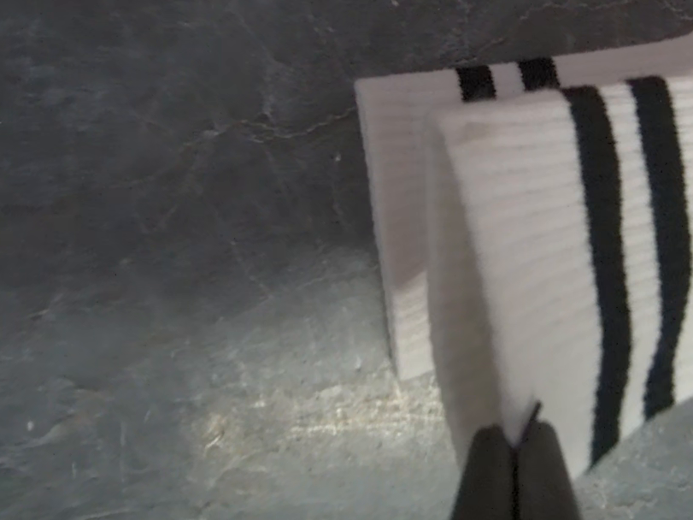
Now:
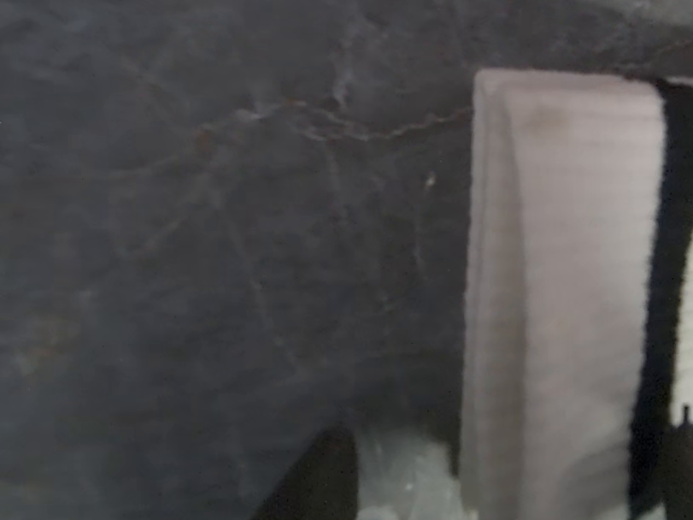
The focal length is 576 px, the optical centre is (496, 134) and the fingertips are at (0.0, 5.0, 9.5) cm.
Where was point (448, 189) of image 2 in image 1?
[350, 162]
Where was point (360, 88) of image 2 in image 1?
[280, 105]
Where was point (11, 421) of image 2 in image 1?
[88, 349]
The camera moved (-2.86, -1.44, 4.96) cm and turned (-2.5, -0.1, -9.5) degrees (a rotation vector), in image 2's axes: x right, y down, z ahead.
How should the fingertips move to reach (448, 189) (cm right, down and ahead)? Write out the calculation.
In image 1: (350, 162)
Lens distortion: small
With the camera's turn undone = (350, 162) rotated by (2.5, 0.1, 9.5) degrees = (351, 113)
Disparity in x = 351 - 448 = -97 px
Pixels from centre = 351 - 496 = -145 px
Depth = (focal length × move right - pixels from centre × move ahead) / disparity = (576 × (-2.86) - (-145) × 4.96) / (-97) = (-1647.36 - (-719.2)) / (-97) = -928.16 / (-97) = 9.6 cm
Right of the camera = (x - centre x) × depth / focal length = (448 - 496) × 9.6 / 576 = -0.8 cm
Down from the camera = (y - centre y) × depth / focal length = (189 - 134) × 9.6 / 576 = 0.9 cm
From the fingertips = (right, down, depth) - fingertips = (-0.8, 0.9, 9.6) - (0.0, 5.0, 9.5) = (-0.8, -4.1, 0.1) cm
If I closed now, would that point be between the fingertips? no
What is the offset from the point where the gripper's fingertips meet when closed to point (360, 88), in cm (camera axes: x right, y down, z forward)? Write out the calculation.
In image 1: (280, 105)
Lens distortion: small
With the camera's turn undone = (280, 105) rotated by (2.5, 0.1, 9.5) degrees = (290, 45)
Disparity in x = 290 - 360 = -70 px
Pixels from centre = 290 - 496 = -206 px
Depth = (focal length × move right - pixels from centre × move ahead) / disparity = (576 × (-2.86) - (-206) × 4.96) / (-70) = (-1647.36 - (-1021.76)) / (-70) = -625.6 / (-70) = 8.9 cm
Right of the camera = (x - centre x) × depth / focal length = (360 - 496) × 8.9 / 576 = -2.1 cm
Down from the camera = (y - centre y) × depth / focal length = (88 - 134) × 8.9 / 576 = -0.7 cm
From the fingertips = (right, down, depth) - fingertips = (-2.1, -0.7, 8.9) - (0.0, 5.0, 9.5) = (-2.1, -5.7, -0.6) cm
If I closed now, would that point be between the fingertips? no
